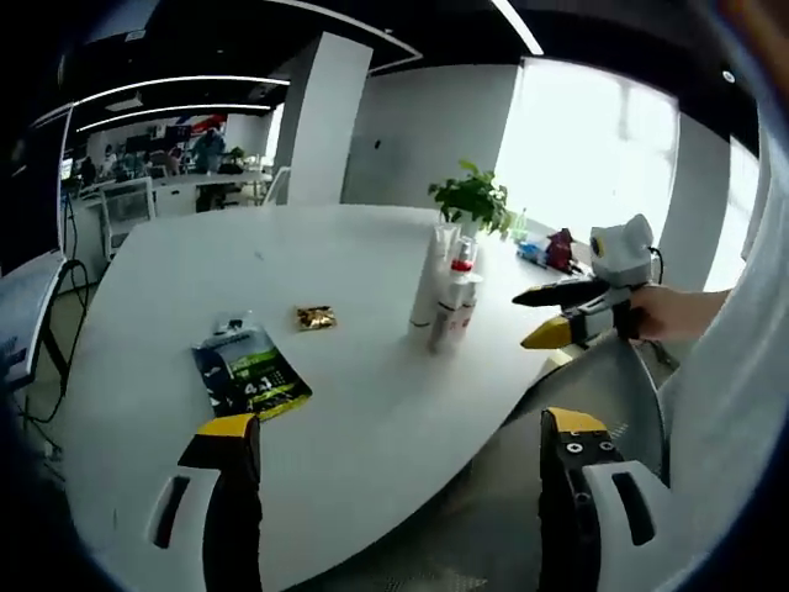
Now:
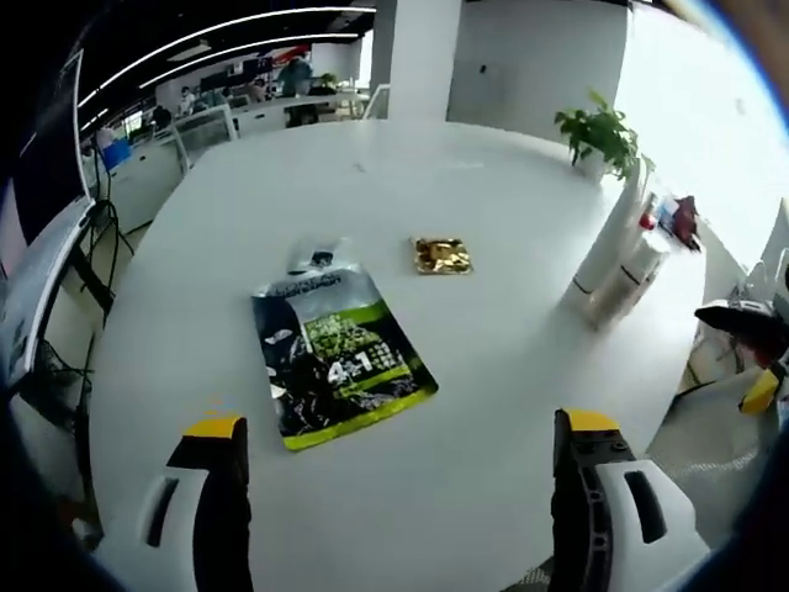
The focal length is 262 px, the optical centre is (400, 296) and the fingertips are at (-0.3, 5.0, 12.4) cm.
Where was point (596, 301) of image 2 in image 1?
[430, 331]
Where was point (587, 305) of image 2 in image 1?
[424, 335]
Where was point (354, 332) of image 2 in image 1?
[259, 366]
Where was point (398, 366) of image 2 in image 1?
[287, 384]
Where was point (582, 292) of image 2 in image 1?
[416, 326]
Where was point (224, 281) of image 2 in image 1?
[167, 339]
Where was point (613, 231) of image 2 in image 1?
[428, 278]
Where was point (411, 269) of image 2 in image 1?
[294, 328]
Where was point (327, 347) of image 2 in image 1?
[243, 375]
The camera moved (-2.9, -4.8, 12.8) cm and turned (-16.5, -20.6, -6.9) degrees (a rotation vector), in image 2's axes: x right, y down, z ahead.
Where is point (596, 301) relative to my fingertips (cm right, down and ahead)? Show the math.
Match in image 1: (430, 331)
Lens distortion: too large to triangulate
Estimated depth ≈ 21.8 cm
Right of the camera ≈ 20.6 cm
Down from the camera ≈ 0.6 cm
Offset = (right, down, depth) - fingertips = (20.6, 0.6, 21.8) - (-0.3, 5.0, 12.4) = (20.9, -4.4, 9.4) cm
Between the fingers? no
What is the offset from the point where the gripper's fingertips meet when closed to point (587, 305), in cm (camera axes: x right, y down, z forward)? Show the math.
Match in image 1: (424, 335)
Lens distortion: too large to triangulate
Estimated depth ≈ 22.6 cm
Right of the camera ≈ 19.9 cm
Down from the camera ≈ 1.0 cm
Offset = (right, down, depth) - fingertips = (19.9, 1.0, 22.6) - (-0.3, 5.0, 12.4) = (20.2, -4.0, 10.2) cm
Between the fingers? no
